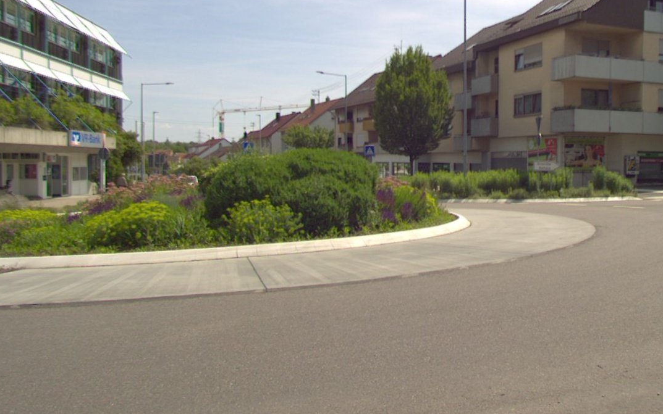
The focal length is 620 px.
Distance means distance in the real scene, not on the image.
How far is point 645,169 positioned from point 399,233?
28.3 metres

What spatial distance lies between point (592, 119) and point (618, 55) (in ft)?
17.6

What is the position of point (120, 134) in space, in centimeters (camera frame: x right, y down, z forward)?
(-1664, -574, 5177)

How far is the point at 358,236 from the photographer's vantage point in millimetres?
11899

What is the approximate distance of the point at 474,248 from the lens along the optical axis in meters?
10.6

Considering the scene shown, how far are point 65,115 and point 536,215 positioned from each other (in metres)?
29.9

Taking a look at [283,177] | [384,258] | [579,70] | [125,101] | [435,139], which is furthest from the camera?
[125,101]

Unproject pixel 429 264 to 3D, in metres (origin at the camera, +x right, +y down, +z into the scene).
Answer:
(1.47, 0.82, 9.06)

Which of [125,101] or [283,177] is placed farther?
[125,101]

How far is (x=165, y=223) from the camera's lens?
11985 mm

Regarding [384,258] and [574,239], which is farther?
[574,239]

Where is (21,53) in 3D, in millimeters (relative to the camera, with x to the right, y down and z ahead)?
(-19086, -9387, 40833)

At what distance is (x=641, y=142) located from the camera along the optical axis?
34034mm

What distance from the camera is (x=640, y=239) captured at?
11456 mm

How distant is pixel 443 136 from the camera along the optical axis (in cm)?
4009

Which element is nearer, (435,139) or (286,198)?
(286,198)

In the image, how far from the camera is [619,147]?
3389 centimetres

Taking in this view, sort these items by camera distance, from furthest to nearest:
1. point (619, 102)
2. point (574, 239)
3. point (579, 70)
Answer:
point (619, 102), point (579, 70), point (574, 239)

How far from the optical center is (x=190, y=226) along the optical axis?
11.9 metres

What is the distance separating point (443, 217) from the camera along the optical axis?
50.4 feet

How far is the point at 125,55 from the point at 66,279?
53177 mm

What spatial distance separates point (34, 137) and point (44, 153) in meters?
2.04

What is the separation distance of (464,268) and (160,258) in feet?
16.5
